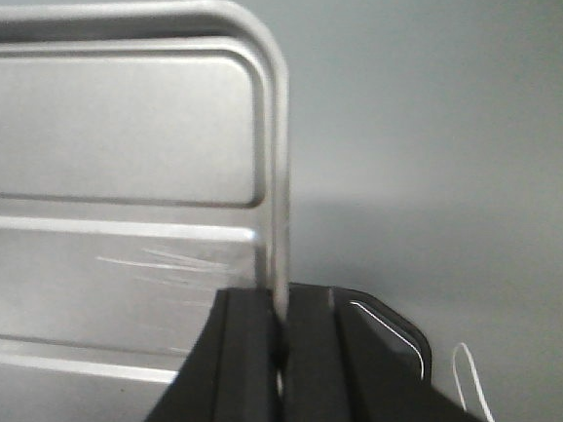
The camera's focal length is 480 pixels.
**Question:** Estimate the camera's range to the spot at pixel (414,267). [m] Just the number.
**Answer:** 0.926

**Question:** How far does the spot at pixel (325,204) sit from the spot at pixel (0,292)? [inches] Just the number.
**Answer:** 33.5

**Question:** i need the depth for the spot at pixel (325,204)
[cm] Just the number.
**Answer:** 97.8

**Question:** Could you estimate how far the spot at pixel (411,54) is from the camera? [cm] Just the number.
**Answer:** 92.1

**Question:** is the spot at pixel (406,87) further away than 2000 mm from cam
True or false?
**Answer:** False.

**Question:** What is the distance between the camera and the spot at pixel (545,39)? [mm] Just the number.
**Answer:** 1122

